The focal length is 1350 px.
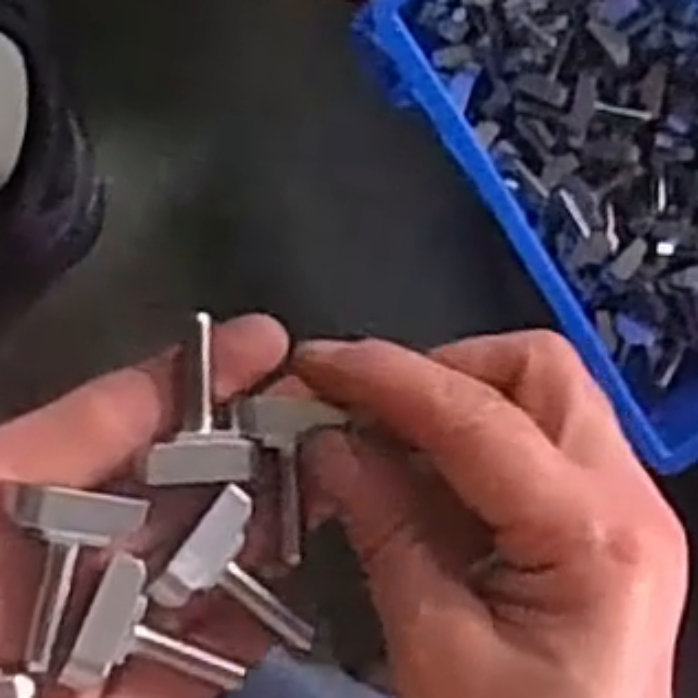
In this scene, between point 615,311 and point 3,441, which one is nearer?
point 3,441

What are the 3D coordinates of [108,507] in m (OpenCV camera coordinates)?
(-0.047, 0.031, 0.276)

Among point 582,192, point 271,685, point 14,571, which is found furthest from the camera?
point 582,192

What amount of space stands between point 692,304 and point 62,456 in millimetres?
416

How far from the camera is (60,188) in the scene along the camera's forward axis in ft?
1.95

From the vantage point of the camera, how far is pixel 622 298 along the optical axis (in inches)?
24.73

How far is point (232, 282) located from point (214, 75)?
102 millimetres

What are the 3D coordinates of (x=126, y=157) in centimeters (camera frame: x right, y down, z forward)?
(-10.3, -9.0, 64.5)

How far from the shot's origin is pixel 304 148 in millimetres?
658

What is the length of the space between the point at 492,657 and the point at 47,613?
8.8cm

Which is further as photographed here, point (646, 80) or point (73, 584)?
point (646, 80)

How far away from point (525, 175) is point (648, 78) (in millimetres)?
74

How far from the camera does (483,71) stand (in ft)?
2.01

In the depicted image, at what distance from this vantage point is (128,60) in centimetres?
62.6

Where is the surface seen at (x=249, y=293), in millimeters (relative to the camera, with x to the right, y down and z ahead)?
(-48, -28, 676)

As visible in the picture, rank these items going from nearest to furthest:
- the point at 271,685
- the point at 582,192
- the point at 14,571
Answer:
1. the point at 14,571
2. the point at 271,685
3. the point at 582,192

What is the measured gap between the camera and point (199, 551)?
280 millimetres

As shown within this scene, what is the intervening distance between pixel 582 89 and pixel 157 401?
0.38m

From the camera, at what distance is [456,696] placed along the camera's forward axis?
26.1 cm

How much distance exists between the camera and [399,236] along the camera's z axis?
2.204 feet

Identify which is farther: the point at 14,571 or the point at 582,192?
the point at 582,192

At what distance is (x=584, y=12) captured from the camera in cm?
61.1

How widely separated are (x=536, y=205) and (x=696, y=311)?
95mm
